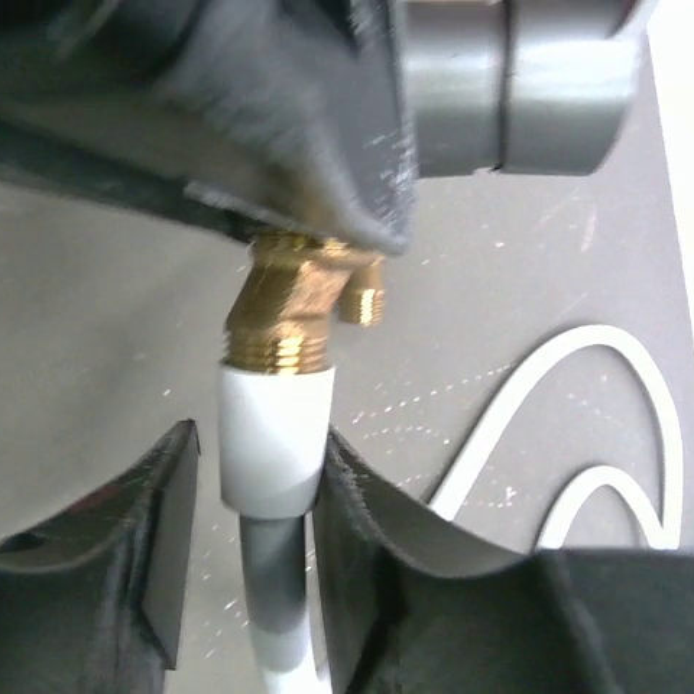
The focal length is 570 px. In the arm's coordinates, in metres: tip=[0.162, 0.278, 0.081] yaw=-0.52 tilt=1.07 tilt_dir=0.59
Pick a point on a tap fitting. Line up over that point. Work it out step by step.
Tap fitting: pixel (276, 326)
Spot straight below the gripper: (134, 411)
Gap right in the picture ≈ -0.027 m (as if seen from straight overhead; perspective puts the point's pixel right of the landing spot)
Gap up in the picture ≈ 0.024 m
Picture right, in the arm's axes = (cos(yaw), sin(yaw)) = (cos(-0.52), sin(-0.52)) = (0.868, -0.497)
Picture up, in the arm's axes = (-sin(yaw), cos(yaw)) = (0.497, 0.868)
Move = gap right × picture right + gap up × picture up = -0.027 × (0.868, -0.497) + 0.024 × (0.497, 0.868) = (-0.012, 0.034) m
New position = tip + move = (0.162, 0.278) + (-0.012, 0.034) = (0.150, 0.312) m
Distance to move = √((-0.012)² + 0.034²) = 0.036 m
Already lined up (within 0.02 m)? 0.036 ≥ 0.02, so no
